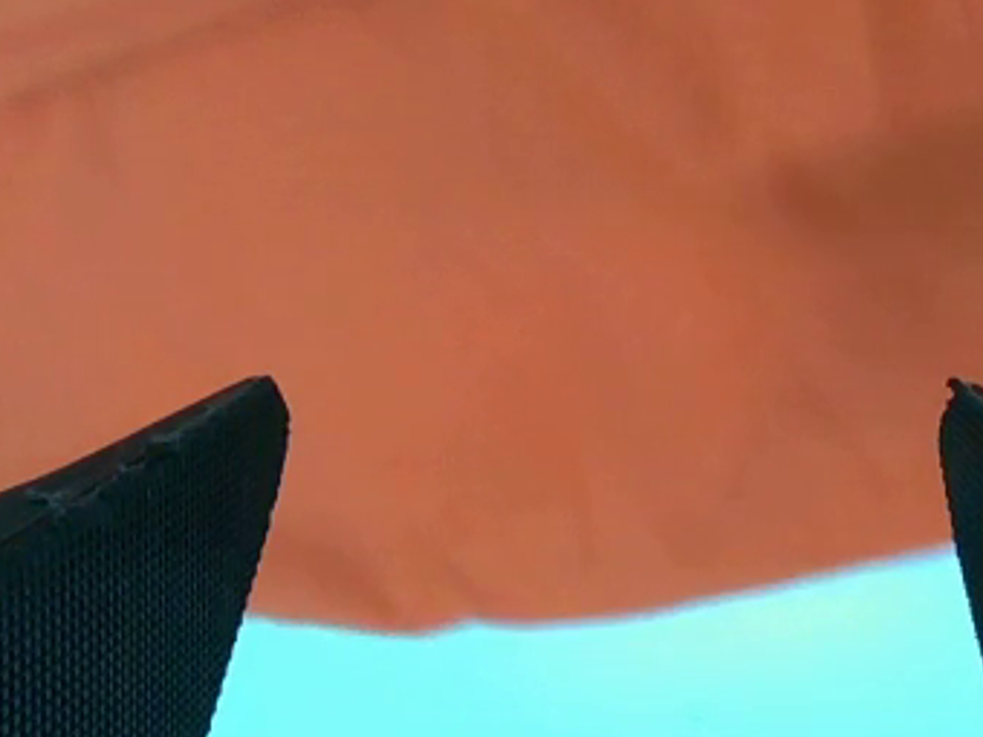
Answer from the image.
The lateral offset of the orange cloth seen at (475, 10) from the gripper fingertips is 36mm left.
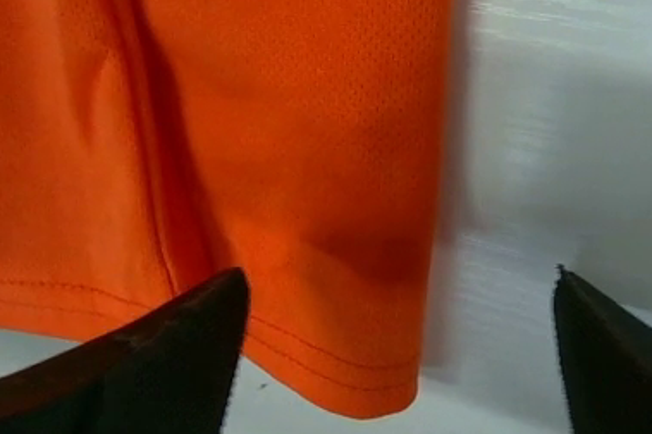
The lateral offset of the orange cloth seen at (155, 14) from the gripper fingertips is 57mm left.
